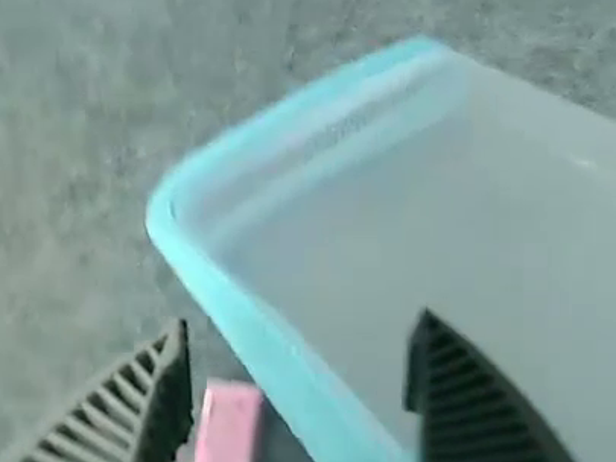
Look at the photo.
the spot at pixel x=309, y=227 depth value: 23.0 cm
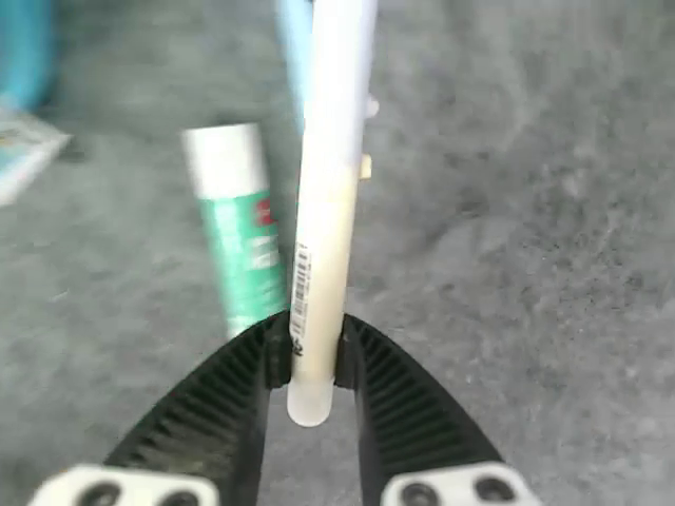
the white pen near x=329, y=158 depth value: 10.6 cm
